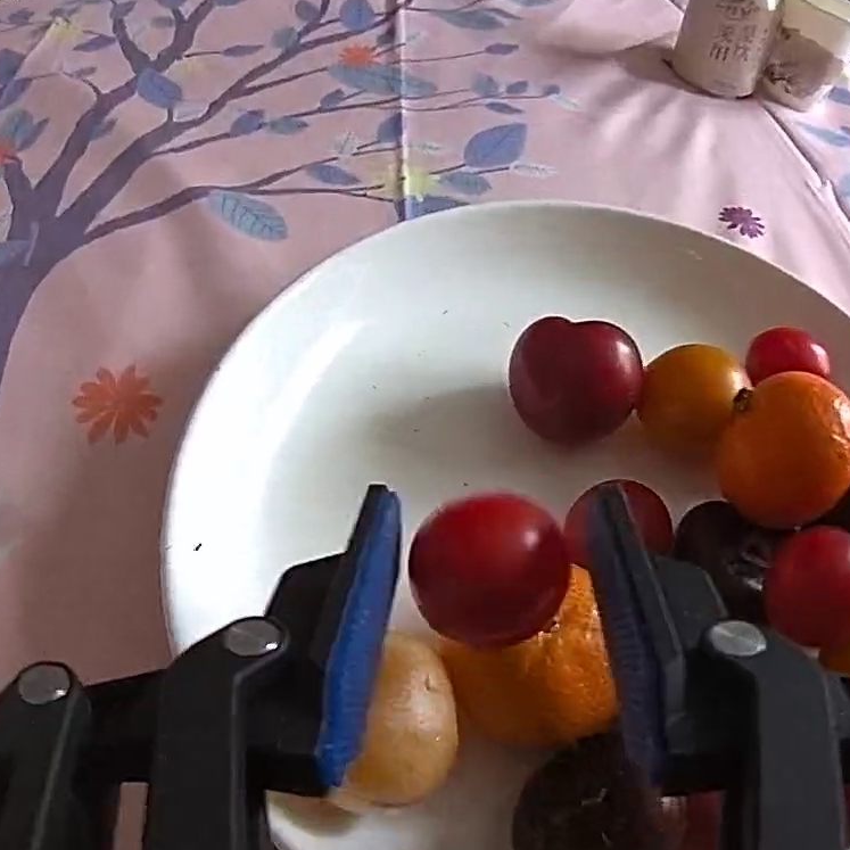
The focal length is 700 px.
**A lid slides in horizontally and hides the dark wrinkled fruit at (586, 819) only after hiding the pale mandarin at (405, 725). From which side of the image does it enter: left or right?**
Left

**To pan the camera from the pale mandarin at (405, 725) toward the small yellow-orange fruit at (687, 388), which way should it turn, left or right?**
Right

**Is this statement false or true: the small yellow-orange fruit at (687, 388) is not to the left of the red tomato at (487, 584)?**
True

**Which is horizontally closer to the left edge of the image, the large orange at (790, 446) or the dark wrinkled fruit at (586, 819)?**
The dark wrinkled fruit

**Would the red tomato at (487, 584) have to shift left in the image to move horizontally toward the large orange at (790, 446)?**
No

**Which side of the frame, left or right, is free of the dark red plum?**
Left

